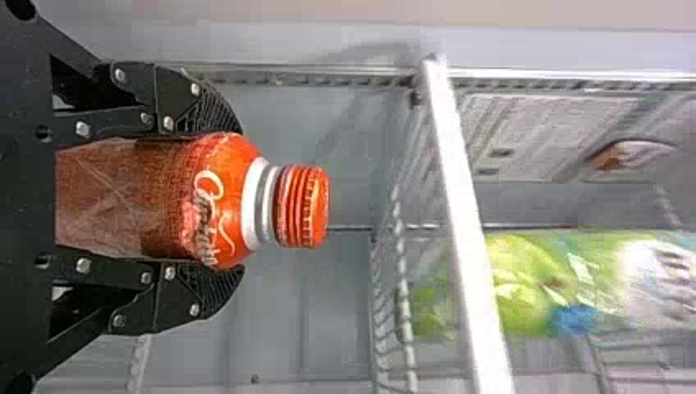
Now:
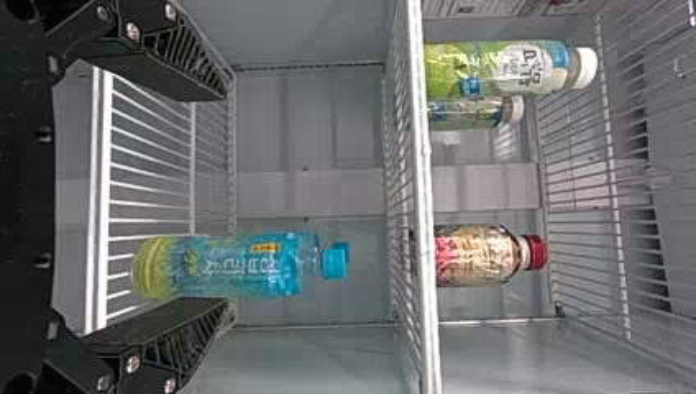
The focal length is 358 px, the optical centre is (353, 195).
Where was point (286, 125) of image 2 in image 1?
[233, 312]
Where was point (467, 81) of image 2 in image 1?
[568, 311]
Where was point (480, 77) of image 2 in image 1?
[594, 305]
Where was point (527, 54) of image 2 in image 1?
[665, 261]
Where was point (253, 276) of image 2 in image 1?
out of view
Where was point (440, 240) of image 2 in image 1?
out of view
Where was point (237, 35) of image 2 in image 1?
hidden
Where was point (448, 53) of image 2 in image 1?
[519, 253]
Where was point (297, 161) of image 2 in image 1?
[244, 371]
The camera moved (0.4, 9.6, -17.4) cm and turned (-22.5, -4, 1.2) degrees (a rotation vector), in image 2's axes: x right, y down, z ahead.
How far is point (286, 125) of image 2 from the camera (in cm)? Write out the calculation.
In image 1: (233, 312)
Lens distortion: small
Without the rotation = (233, 312) rotated by (22.5, 4, -1.2) degrees = (266, 169)
Disparity in y = 169 - 125 = 44 px
Pixels from centre = 169 - 195 = -26 px
Depth = (focal length * move down - pixels from centre * move ahead) / disparity = (358 * 9.6 - (-26) * (-17.4)) / 44 = (3436.8 - 452.4) / 44 = 2984.4 / 44 = 67.8 cm
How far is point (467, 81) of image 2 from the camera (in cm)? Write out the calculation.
In image 1: (568, 311)
Lens distortion: small
Without the rotation = (568, 311) rotated by (22.5, 4, -1.2) degrees = (594, 164)
Disparity in x = 594 - 467 = 127 px
Pixels from centre = 594 - 353 = 241 px
Depth = (focal length * move right - pixels from centre * move ahead) / disparity = (358 * 0.4 - 241 * (-17.4)) / 127 = (143.2 - (-4193.4)) / 127 = 4336.6 / 127 = 34.1 cm
